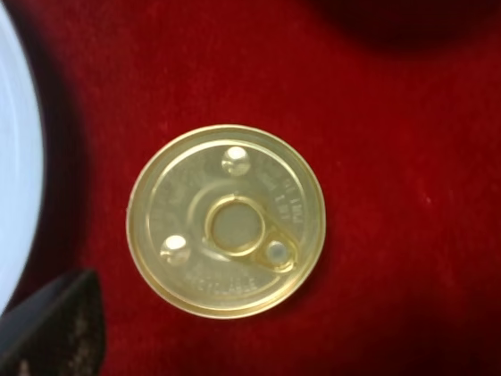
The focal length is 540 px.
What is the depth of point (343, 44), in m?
0.218
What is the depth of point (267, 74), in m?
0.214
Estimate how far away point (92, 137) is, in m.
0.206
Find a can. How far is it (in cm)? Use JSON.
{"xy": [227, 208], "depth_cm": 18.2}
